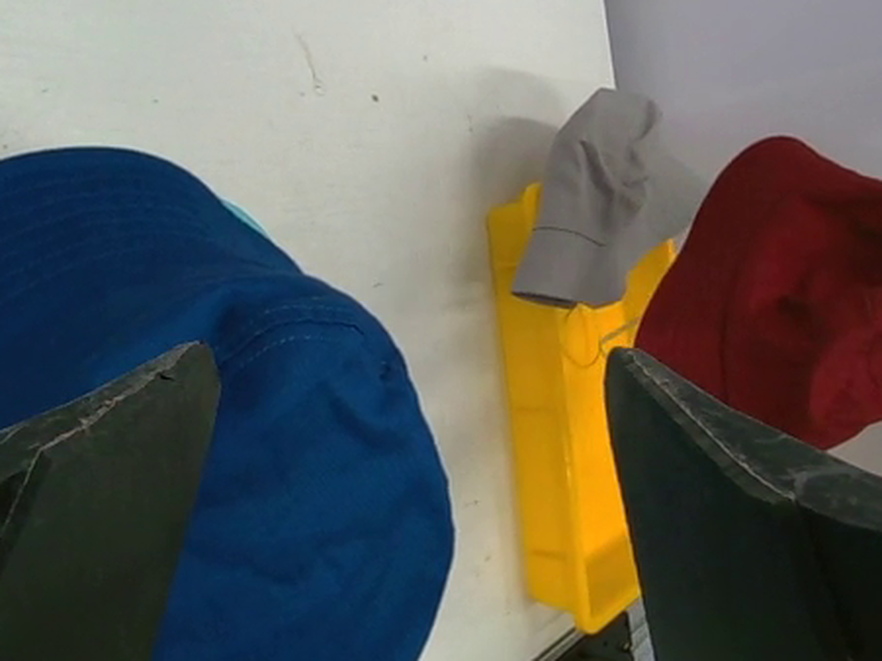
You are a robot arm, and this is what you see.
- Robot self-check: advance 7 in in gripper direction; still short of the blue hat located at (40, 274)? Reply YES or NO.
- NO.
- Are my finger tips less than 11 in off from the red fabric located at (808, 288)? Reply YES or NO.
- NO.
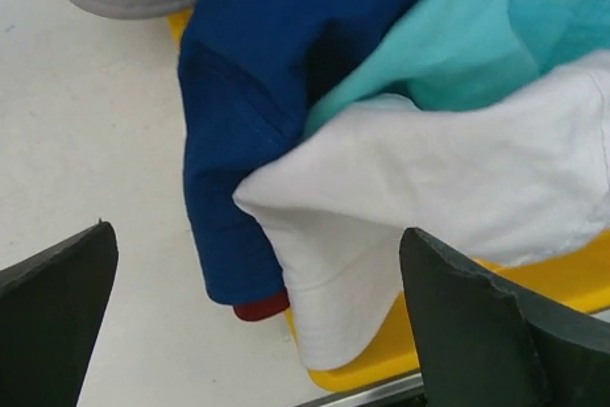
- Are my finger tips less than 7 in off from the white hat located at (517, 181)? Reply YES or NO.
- YES.
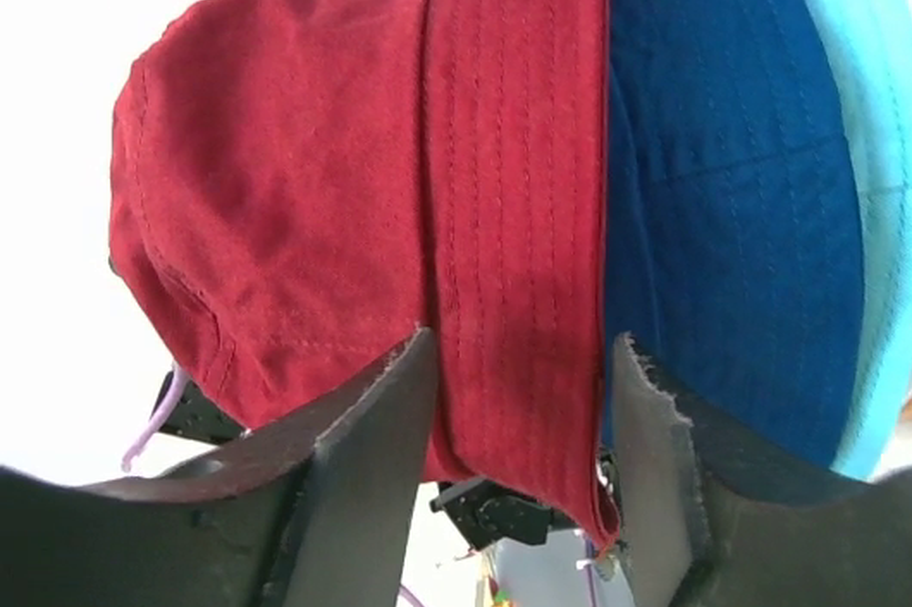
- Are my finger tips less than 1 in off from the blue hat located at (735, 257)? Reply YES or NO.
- NO.
